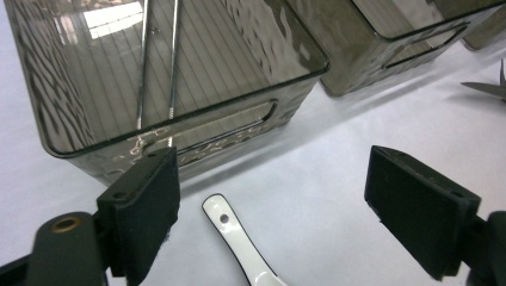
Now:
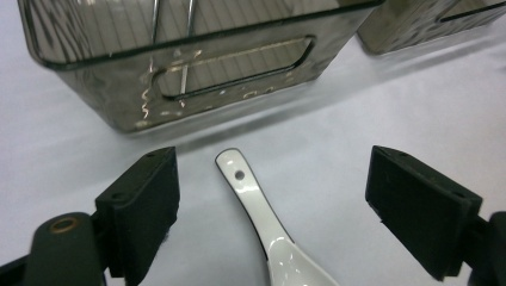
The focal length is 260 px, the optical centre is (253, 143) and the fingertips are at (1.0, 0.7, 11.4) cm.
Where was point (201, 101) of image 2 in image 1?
[187, 155]
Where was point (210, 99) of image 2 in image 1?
[195, 153]
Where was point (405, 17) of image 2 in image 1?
[354, 69]
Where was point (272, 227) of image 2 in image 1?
[256, 263]
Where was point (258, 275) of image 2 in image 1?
out of view
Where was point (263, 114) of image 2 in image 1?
[242, 160]
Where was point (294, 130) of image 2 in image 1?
[270, 171]
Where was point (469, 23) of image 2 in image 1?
[414, 63]
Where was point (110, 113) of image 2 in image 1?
[109, 178]
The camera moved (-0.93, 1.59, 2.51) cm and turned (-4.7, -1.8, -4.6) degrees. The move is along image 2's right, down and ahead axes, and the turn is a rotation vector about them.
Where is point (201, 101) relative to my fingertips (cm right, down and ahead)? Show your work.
In image 1: (187, 155)
Lens distortion: small
Corrected for the turn = (187, 155) rotated by (4.7, 1.8, 4.6) degrees = (196, 129)
Disparity in y = 129 - 101 = 28 px
Pixels from centre = 129 - 143 = -14 px
Depth = (focal length · move down - pixels from centre · move ahead) / disparity = (260 · 1.59 - (-14) · 2.51) / 28 = (413.4 - (-35.14)) / 28 = 448.54 / 28 = 16.0 cm
Right of the camera = (x - centre x) · depth / focal length = (201 - 253) · 16.0 / 260 = -3.2 cm
Down from the camera = (y - centre y) · depth / focal length = (101 - 143) · 16.0 / 260 = -2.6 cm
Offset = (right, down, depth) - fingertips = (-3.2, -2.6, 16.0) - (1.0, 0.7, 11.4) = (-4.2, -3.3, 4.6) cm
Would the fingertips close on that exact spot? no
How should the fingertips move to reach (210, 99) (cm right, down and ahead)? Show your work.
In image 1: (195, 153)
Lens distortion: small
Corrected for the turn = (195, 153) rotated by (4.7, 1.8, 4.6) degrees = (204, 127)
Disparity in y = 127 - 99 = 28 px
Pixels from centre = 127 - 143 = -16 px
Depth = (focal length · move down - pixels from centre · move ahead) / disparity = (260 · 1.59 - (-16) · 2.51) / 28 = (413.4 - (-40.16)) / 28 = 453.56 / 28 = 16.2 cm
Right of the camera = (x - centre x) · depth / focal length = (210 - 253) · 16.2 / 260 = -2.7 cm
Down from the camera = (y - centre y) · depth / focal length = (99 - 143) · 16.2 / 260 = -2.7 cm
Offset = (right, down, depth) - fingertips = (-2.7, -2.7, 16.2) - (1.0, 0.7, 11.4) = (-3.7, -3.4, 4.8) cm
Would the fingertips close on that exact spot? no
